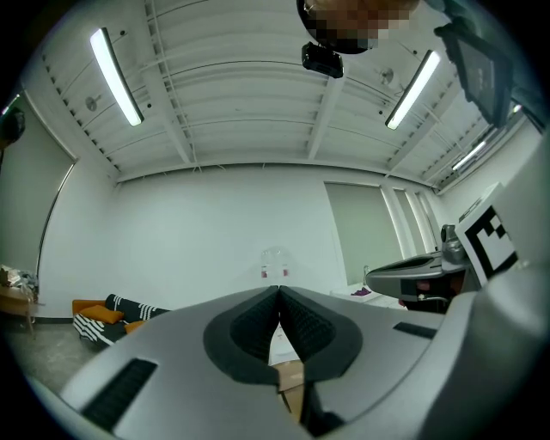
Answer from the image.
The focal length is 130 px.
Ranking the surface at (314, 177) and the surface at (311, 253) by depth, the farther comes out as the surface at (314, 177).
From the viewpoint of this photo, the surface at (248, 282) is 1.4 m away.
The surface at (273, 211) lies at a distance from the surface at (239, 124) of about 1.3 m.
